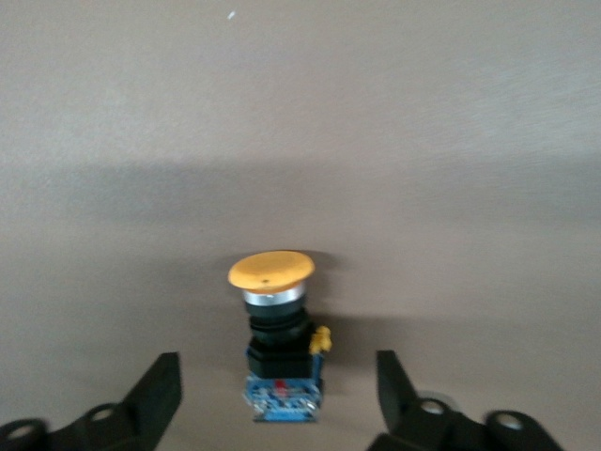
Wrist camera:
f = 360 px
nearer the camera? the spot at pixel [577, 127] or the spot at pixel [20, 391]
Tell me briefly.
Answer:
It looks like the spot at pixel [577, 127] is nearer.
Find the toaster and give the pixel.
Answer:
I can't tell, because I don't see any toaster.
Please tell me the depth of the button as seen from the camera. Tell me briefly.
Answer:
Somewhere near 16.7 centimetres.
